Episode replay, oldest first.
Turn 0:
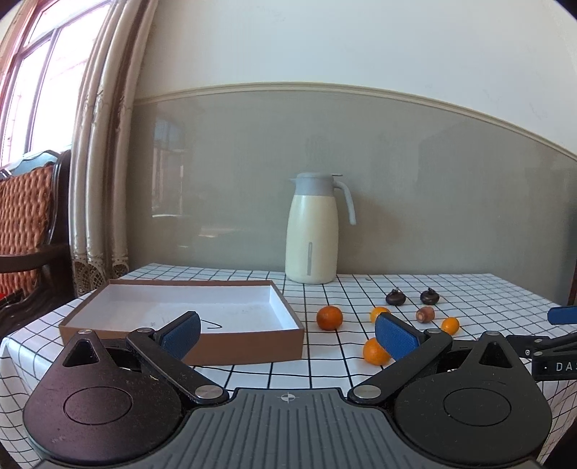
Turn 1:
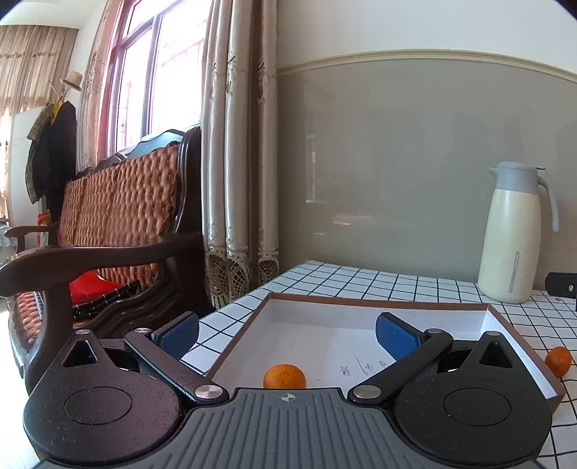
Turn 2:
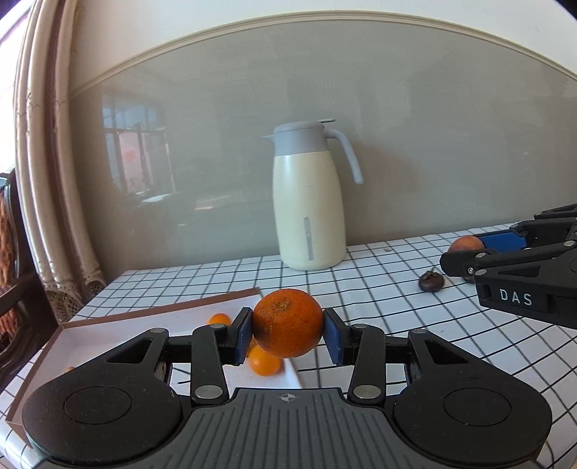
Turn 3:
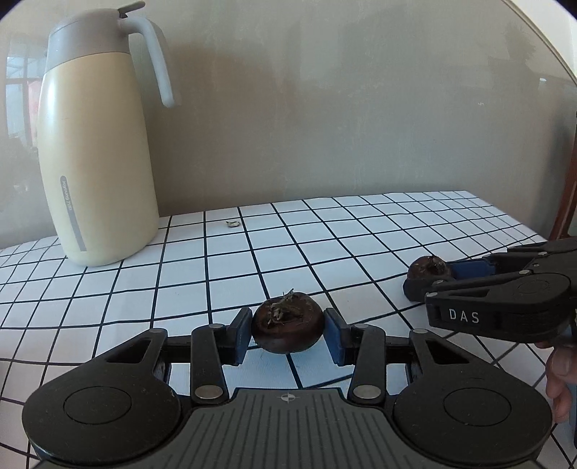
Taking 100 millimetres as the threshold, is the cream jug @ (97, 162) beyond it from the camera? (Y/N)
Y
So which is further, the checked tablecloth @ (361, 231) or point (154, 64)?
The checked tablecloth @ (361, 231)
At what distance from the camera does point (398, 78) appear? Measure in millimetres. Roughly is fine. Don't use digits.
Three hundred fifty-four millimetres
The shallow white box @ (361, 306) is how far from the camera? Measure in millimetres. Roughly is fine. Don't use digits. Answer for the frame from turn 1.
Three hundred fifty-three millimetres
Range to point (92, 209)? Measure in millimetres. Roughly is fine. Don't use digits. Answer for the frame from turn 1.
One thousand one hundred three millimetres
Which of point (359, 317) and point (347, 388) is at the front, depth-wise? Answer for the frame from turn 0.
Point (347, 388)
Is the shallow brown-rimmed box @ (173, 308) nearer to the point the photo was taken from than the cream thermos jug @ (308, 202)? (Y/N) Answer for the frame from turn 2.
Y
